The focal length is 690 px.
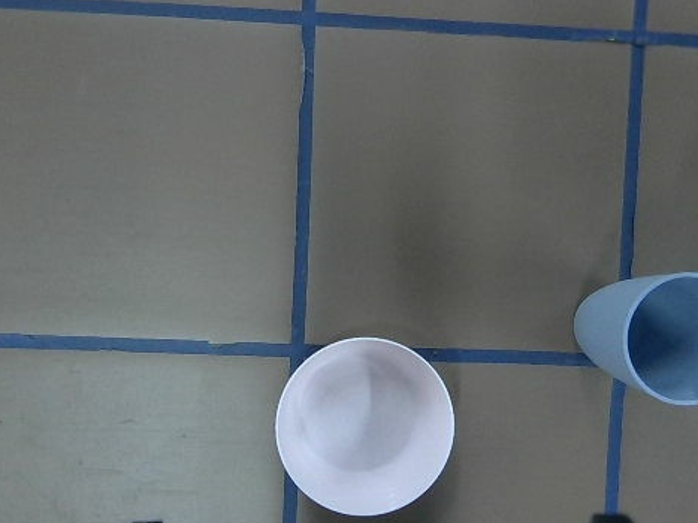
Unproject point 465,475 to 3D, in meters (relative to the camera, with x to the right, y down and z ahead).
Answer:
(0.086, 0.159, 0.511)

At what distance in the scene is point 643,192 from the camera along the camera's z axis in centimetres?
52.6

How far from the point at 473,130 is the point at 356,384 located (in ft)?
0.673

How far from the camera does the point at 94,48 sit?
0.489 m

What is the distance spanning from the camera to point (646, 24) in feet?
1.729

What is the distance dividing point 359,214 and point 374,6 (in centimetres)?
15.1

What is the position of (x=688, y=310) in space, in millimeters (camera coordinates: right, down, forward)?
(223, 32, 462)

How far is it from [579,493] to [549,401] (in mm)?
74

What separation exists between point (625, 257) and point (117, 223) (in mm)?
374

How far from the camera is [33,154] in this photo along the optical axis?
0.485 meters

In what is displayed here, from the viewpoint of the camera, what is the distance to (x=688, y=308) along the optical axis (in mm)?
461

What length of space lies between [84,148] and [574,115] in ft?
1.173

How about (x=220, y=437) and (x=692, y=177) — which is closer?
(x=220, y=437)

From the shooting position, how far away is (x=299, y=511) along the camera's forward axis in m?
0.500

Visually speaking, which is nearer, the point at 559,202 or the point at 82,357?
the point at 82,357

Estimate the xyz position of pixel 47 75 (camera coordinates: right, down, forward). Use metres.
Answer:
(-0.214, -0.132, 0.486)

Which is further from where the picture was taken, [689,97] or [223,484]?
[689,97]

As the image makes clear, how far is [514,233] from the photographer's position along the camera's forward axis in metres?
0.517

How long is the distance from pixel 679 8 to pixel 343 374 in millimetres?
370

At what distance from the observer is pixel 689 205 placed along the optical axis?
529 mm

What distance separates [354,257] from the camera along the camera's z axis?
50.5 cm
